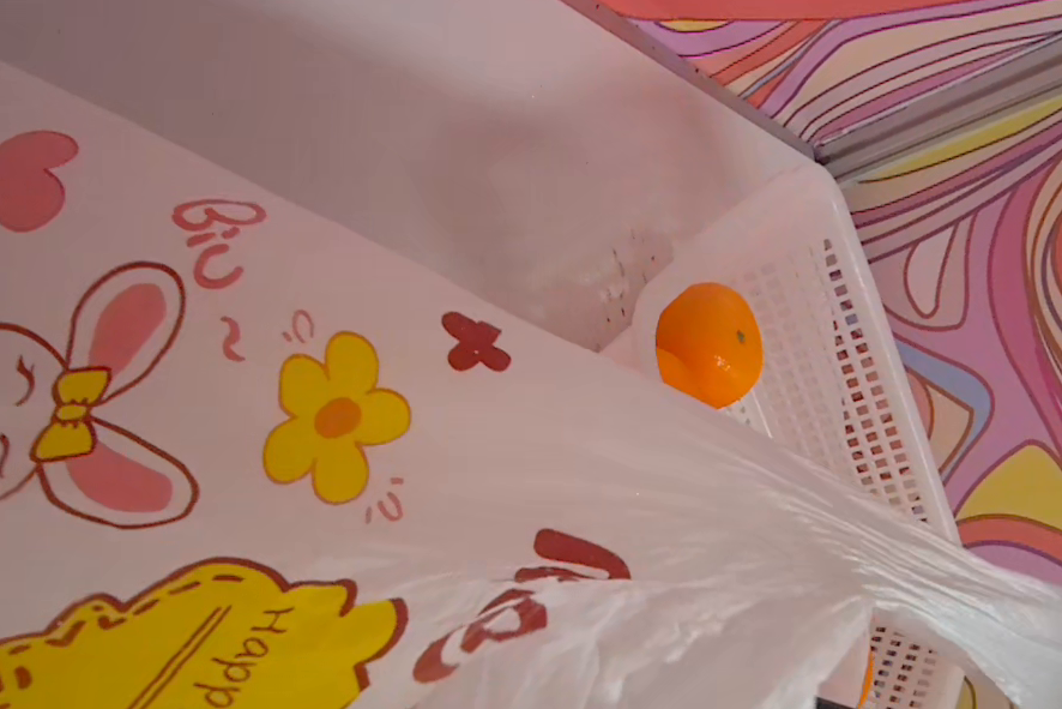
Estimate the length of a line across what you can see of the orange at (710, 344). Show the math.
True size ≈ 6.9 cm
Opposite edges: (657, 344), (761, 344)
Size in the image = 761 − 657 = 104 px
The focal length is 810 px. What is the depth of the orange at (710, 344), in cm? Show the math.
Depth = focal length × true size / size in the image = 810 × 6.9 / 104 = 53.7 cm
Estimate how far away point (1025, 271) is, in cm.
70.6
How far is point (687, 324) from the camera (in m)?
0.528
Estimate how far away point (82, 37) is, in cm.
29.8
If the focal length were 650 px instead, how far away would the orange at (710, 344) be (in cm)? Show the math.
Depth = focal length × true size / size in the image = 650 × 6.9 / 104 = 43.1 cm
